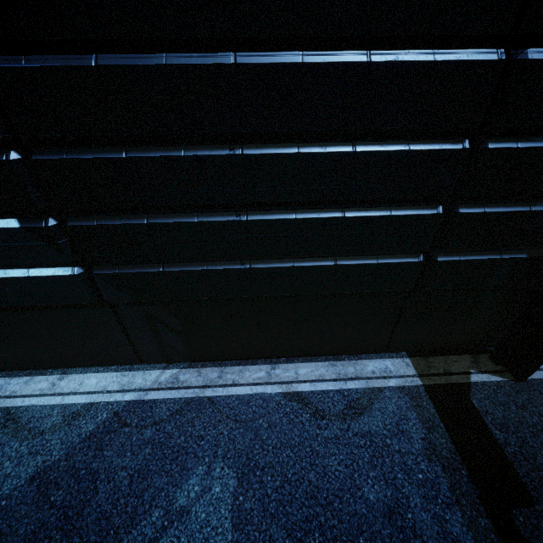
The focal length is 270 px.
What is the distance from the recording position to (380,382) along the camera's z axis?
6238 mm

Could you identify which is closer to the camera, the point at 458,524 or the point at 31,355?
the point at 458,524

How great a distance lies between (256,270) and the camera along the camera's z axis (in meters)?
4.76

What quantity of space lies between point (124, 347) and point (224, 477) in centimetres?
346

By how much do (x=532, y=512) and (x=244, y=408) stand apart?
5.12 metres

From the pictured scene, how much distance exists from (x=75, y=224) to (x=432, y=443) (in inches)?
289

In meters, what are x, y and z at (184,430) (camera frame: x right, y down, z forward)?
(-1.75, 3.20, 5.47)

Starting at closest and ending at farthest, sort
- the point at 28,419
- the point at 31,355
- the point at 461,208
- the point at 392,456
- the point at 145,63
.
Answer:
the point at 145,63 → the point at 461,208 → the point at 392,456 → the point at 28,419 → the point at 31,355

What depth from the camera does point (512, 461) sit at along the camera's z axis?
4996 mm

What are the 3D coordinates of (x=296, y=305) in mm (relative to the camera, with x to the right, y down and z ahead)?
(520, 696, 5637)

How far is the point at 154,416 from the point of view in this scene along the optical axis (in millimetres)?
5699

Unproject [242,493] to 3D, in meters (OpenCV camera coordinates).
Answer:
(-0.50, 3.81, 4.67)

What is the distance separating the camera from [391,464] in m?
4.97

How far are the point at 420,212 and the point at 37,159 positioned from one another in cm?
540

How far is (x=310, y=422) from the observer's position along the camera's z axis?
5570 mm

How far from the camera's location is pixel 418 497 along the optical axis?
460cm

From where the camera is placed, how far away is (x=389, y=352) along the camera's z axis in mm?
6863

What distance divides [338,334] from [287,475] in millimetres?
2916

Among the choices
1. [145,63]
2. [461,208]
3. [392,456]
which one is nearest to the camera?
[145,63]

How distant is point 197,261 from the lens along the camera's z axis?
4.71m

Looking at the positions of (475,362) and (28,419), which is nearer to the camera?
(28,419)

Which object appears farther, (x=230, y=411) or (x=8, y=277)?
(x=230, y=411)

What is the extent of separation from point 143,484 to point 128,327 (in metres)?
2.87
